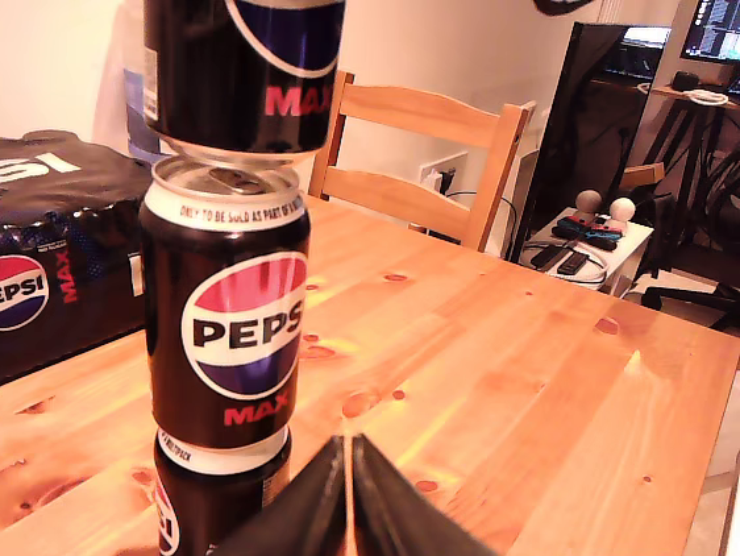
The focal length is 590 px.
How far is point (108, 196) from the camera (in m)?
0.501
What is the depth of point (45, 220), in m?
0.451
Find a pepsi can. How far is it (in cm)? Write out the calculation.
Location: (241, 71)
Edge pixels: (145, 82), (333, 82)
Apparent span = 333 - 145 = 188 px
True span ≈ 6.0 cm
Distance = focal length · true span / apparent span = 590 · 6.0 / 188 = 18.8 cm
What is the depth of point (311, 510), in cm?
9.5
